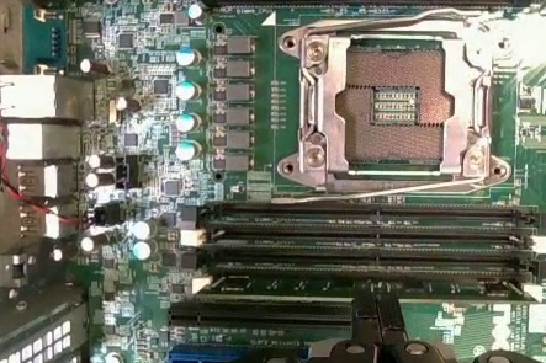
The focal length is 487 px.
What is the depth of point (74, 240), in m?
0.227
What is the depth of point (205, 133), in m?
0.220
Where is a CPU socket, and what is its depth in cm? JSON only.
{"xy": [392, 105], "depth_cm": 21.4}
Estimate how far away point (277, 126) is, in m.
0.218
